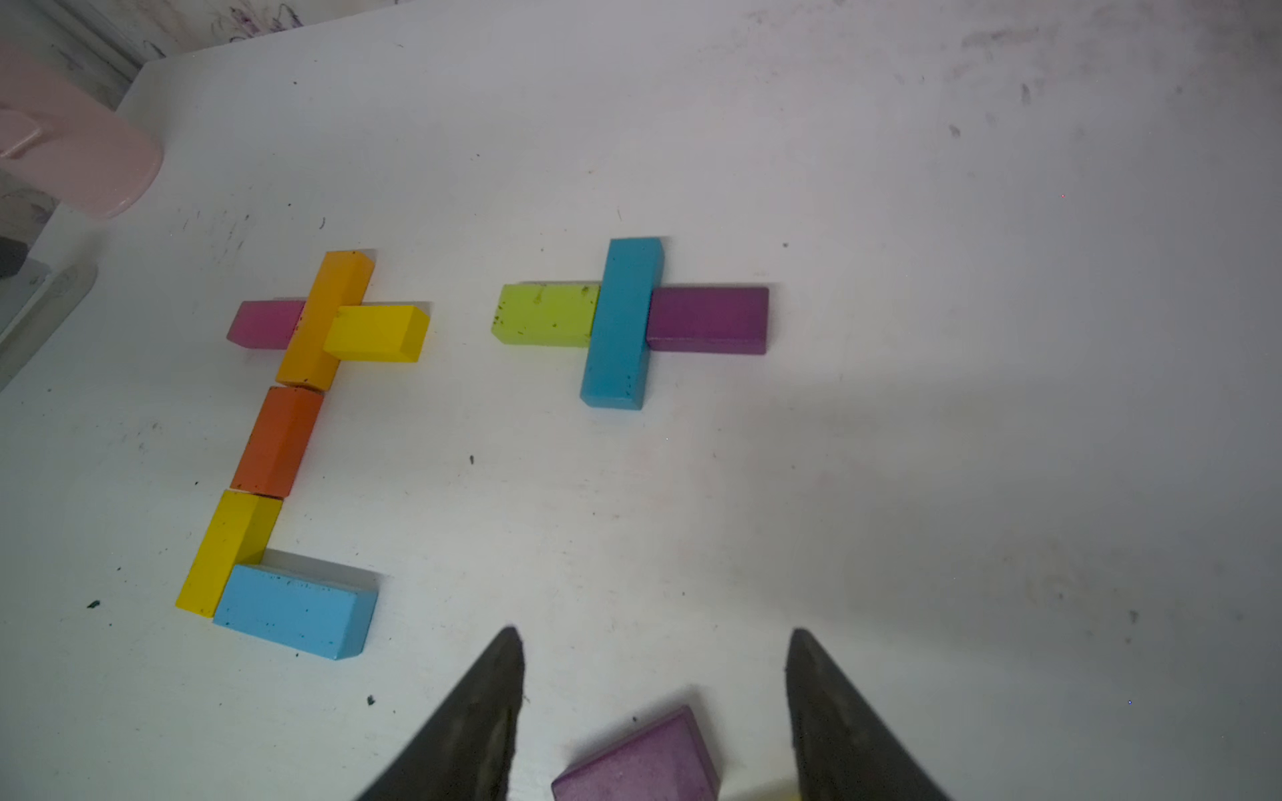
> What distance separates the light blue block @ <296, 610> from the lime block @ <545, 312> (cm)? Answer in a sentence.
The light blue block @ <296, 610> and the lime block @ <545, 312> are 18.9 centimetres apart.
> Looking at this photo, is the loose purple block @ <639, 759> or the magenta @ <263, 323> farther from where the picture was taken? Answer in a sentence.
Checking the loose purple block @ <639, 759> against the magenta @ <263, 323>, the farther from the camera turns out to be the magenta.
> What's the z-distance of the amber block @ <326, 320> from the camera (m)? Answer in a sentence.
The range from the camera to the amber block @ <326, 320> is 0.290 metres.
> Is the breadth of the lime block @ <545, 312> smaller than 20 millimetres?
No.
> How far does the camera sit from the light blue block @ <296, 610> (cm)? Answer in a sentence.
From the viewpoint of this photo, the light blue block @ <296, 610> is 22.6 centimetres away.
